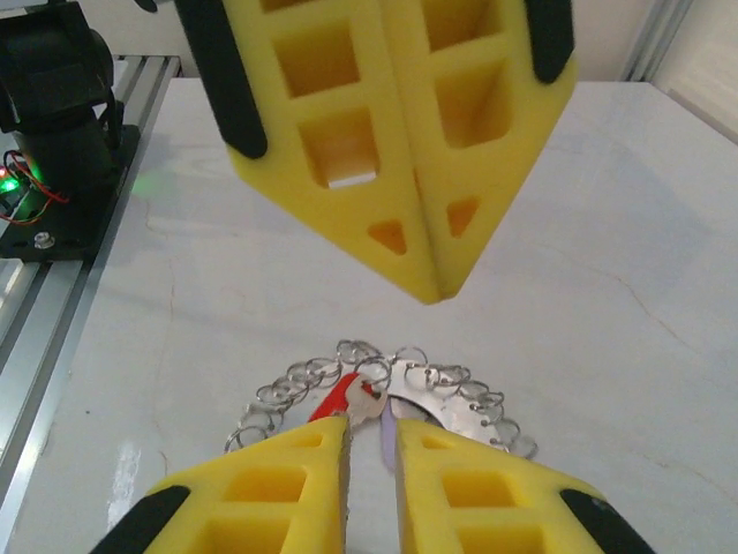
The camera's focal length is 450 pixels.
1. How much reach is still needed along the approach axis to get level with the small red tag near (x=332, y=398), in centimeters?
about 14.1 centimeters
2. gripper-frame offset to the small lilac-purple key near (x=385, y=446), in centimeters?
right 0.8 centimeters / down 13.1 centimeters / forward 11.9 centimeters
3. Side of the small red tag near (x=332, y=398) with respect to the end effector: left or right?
left
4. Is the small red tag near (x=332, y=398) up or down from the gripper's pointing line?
down
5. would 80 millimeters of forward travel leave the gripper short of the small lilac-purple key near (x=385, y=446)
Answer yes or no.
yes
